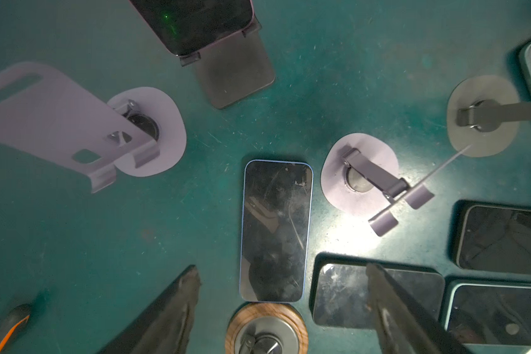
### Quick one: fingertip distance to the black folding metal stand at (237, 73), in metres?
Around 0.19 m to the black folding metal stand at (237, 73).

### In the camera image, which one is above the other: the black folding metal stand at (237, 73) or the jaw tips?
The black folding metal stand at (237, 73) appears above the jaw tips in the camera image.

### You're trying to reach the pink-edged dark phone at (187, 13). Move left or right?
The answer is left.

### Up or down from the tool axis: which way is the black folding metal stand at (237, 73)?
In the gripper's own frame, the vertical direction toward the black folding metal stand at (237, 73) is up.

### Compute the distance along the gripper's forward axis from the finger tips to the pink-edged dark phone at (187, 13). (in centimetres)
The pink-edged dark phone at (187, 13) is 10 cm ahead.

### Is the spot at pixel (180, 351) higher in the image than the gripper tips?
No.

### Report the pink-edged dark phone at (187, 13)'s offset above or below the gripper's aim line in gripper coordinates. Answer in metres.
The gripper's vertical error to the pink-edged dark phone at (187, 13), expressed in its own frame, is 0.11 m up.

